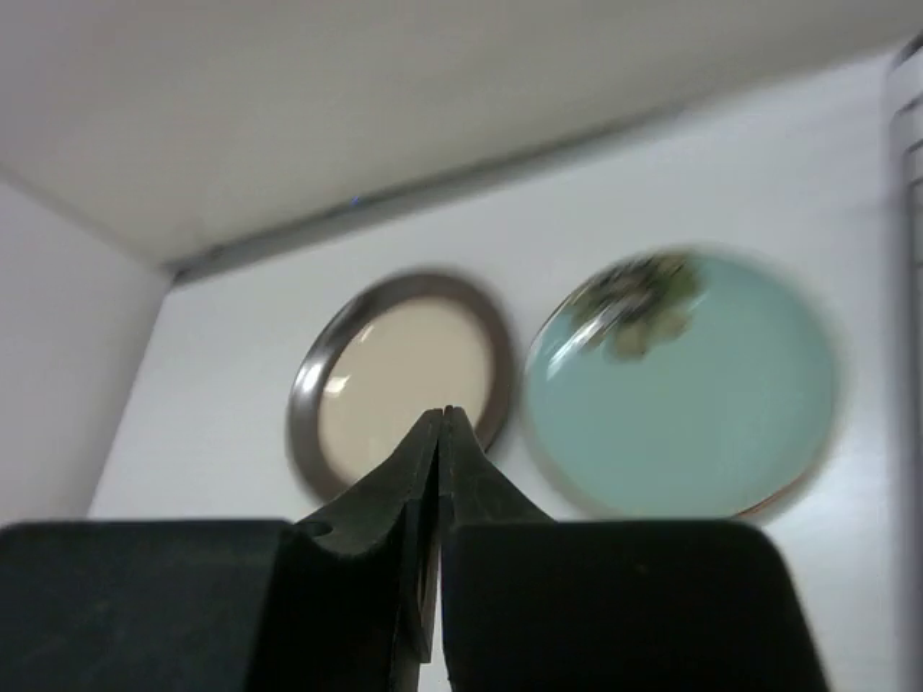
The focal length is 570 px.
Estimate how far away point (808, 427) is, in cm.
32.0
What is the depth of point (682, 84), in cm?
49.7
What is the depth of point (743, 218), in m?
0.413
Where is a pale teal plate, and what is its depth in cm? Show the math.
Pixel: (703, 426)
Edge pixels: (525, 385), (835, 385)
Span in the image = 835 − 525 = 310 px
Actual span ≈ 19.0 cm
Depth = focal length × actual span / span in the image = 570 × 19.0 / 310 = 34.9 cm
